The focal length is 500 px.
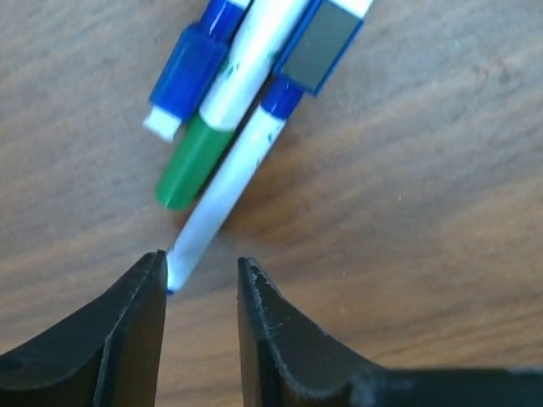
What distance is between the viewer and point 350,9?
0.402 ft

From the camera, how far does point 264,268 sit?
0.169m

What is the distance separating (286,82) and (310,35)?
0.55 inches

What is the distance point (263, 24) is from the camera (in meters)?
0.125

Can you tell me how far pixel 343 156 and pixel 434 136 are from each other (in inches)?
1.03

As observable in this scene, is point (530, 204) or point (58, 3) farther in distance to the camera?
point (530, 204)

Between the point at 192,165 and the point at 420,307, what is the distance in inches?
3.64

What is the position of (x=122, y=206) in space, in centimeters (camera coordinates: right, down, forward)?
(-4.9, 0.1, 15.9)

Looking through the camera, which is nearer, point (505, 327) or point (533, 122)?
point (533, 122)

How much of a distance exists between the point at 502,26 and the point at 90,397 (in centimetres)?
13.0

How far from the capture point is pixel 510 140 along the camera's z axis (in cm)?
14.7

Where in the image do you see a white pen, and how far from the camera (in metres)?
(218,199), 0.148 metres

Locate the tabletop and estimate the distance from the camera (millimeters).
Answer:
(477, 256), 165 millimeters

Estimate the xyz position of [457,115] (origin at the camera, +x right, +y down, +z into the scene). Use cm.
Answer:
(5.2, -2.5, 14.4)

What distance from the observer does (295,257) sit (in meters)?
0.167

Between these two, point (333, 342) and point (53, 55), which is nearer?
point (333, 342)

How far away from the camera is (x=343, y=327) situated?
0.179m

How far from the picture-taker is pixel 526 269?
167 millimetres

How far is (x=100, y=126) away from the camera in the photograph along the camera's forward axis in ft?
0.481
